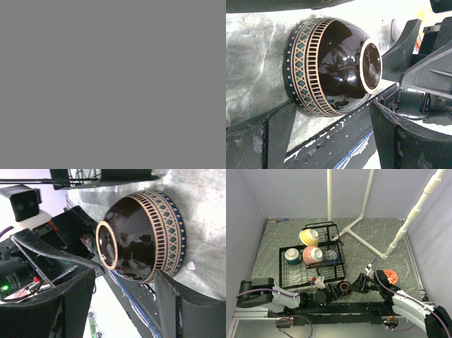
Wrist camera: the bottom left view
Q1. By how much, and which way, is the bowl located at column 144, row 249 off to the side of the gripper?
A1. 1.8 cm to the right

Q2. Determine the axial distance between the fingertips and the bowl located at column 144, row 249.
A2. ~0.7 cm

